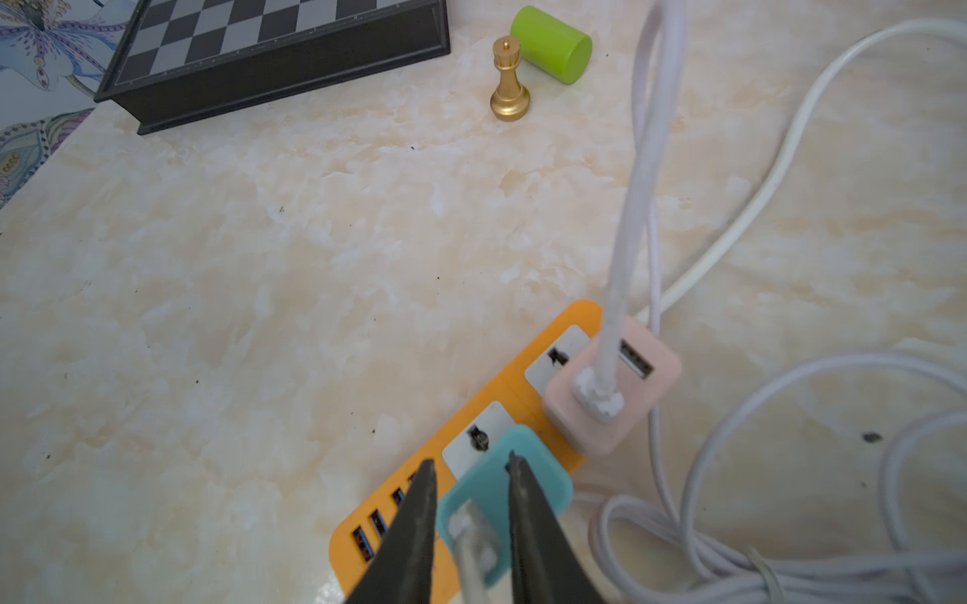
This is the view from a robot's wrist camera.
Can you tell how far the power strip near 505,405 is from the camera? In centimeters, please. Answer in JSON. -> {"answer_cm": 14.7}
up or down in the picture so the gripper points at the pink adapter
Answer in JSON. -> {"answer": "up"}
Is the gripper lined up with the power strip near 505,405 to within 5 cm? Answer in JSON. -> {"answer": true}
